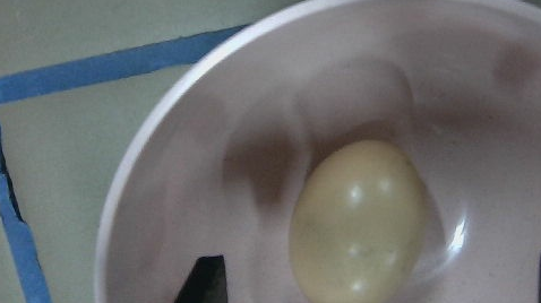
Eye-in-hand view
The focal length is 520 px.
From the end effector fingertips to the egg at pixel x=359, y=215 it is 1.7 centimetres.
